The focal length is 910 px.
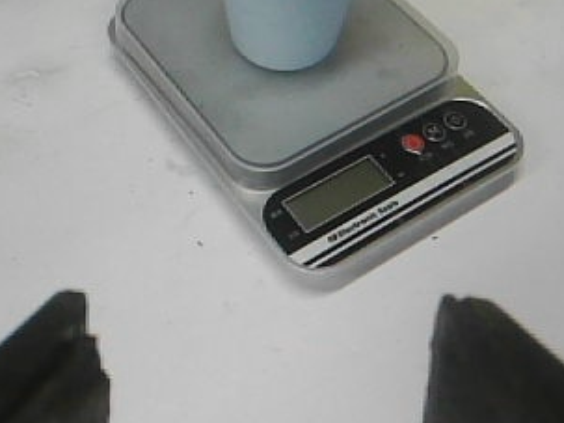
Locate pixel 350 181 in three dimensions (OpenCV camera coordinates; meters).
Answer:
(0.034, -0.015, 0.446)

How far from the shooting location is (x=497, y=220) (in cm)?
46.2

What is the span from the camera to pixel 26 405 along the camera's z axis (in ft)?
0.30

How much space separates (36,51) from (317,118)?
0.580ft

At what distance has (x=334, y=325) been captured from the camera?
42.4cm

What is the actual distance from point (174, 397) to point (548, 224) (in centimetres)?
20.4

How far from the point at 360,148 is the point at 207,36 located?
0.10 m

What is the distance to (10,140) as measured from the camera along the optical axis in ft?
1.57

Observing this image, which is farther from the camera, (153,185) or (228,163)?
(153,185)

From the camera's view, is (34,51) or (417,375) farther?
(34,51)

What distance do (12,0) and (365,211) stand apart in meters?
0.26

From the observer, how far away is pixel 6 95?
19.51 inches

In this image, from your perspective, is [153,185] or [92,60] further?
[92,60]

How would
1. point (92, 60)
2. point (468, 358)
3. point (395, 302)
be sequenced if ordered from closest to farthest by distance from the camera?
1. point (468, 358)
2. point (395, 302)
3. point (92, 60)

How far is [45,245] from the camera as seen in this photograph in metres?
0.44

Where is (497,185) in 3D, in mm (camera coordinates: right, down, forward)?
(111, -14, 472)

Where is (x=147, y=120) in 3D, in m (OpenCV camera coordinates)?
(-0.072, -0.049, 0.490)

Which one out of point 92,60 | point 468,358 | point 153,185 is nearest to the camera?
point 468,358

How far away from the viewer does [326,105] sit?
45.4 cm

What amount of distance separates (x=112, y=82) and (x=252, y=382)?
19.4cm

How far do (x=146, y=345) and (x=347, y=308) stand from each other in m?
0.09

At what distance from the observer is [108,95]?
1.637ft

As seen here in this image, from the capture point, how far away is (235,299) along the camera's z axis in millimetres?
430
